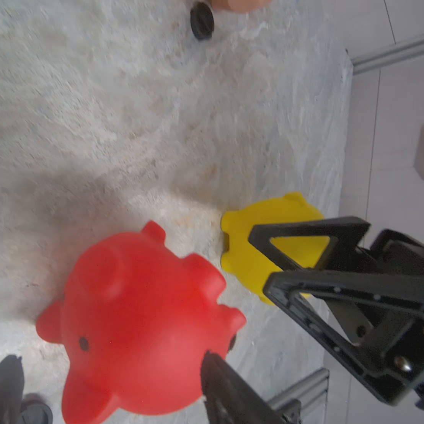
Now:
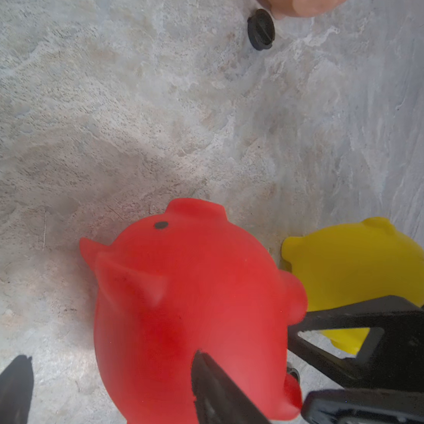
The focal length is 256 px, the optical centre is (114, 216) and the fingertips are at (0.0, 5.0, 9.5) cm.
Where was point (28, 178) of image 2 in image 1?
out of view
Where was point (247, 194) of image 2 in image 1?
[192, 174]
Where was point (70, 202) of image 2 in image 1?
[26, 183]
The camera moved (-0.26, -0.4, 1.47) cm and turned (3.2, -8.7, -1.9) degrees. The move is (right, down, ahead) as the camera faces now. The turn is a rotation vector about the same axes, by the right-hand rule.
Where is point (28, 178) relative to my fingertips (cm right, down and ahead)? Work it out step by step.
In image 1: out of view, so can't triangulate
Depth ≈ 15.7 cm
Right of the camera ≈ -5.2 cm
Down from the camera ≈ -2.2 cm
From the fingertips = (right, down, depth) - fingertips = (-5.2, -2.2, 15.7) - (0.0, 5.0, 9.5) = (-5.2, -7.2, 6.2) cm
Would closing now pinch that exact spot? no
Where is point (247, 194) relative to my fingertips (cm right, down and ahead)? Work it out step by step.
In image 1: (192, 174)
Lens distortion: small
With the camera's turn undone = (192, 174) rotated by (-3.2, 8.7, 1.9) degrees = (237, 190)
Disparity in x = 237 - 247 = -10 px
Pixels from centre = 237 - 114 = 123 px
Depth = (focal length · move right - pixels from centre · move ahead) / disparity = (256 · (-0.26) - 123 · 1.47) / (-10) = (-66.56 - 180.81) / (-10) = -247.37 / (-10) = 24.7 cm
Right of the camera = (x - centre x) · depth / focal length = (247 - 114) · 24.7 / 256 = 12.8 cm
Down from the camera = (y - centre y) · depth / focal length = (194 - 216) · 24.7 / 256 = -2.1 cm
From the fingertips = (right, down, depth) - fingertips = (12.8, -2.1, 24.7) - (0.0, 5.0, 9.5) = (12.8, -7.1, 15.2) cm
Would closing now pinch that exact spot? no
